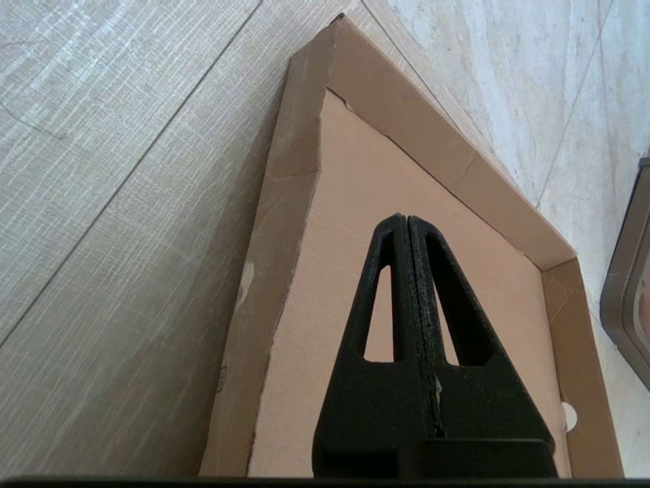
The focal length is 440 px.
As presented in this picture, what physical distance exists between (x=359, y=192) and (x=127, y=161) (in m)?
0.120

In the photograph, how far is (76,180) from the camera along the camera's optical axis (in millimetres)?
196

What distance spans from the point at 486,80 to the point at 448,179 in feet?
0.352

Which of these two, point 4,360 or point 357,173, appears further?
point 357,173

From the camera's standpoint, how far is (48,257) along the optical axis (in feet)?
0.626

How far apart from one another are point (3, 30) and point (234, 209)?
0.113 metres

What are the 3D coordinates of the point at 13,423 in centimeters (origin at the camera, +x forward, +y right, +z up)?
(18.4, -12.3, -7.1)

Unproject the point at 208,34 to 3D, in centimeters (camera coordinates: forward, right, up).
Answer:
(22.7, -5.8, 10.4)

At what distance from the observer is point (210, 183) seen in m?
0.230

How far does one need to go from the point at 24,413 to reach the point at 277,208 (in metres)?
0.131

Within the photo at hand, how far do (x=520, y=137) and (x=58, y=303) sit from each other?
1.212 feet

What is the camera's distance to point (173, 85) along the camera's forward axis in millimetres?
218

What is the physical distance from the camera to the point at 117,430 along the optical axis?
0.676 ft

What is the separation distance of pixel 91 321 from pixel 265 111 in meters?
0.133

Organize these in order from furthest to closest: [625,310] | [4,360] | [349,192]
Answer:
[625,310], [349,192], [4,360]

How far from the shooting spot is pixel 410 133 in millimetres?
281

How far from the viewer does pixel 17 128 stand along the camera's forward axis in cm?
18.4

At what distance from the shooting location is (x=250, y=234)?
24.3 cm

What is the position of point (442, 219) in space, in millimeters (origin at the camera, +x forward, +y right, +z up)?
(309, 82, 17)

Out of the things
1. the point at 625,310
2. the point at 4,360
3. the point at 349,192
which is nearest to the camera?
the point at 4,360

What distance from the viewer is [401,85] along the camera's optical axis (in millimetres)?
252

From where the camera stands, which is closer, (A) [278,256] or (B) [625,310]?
(A) [278,256]
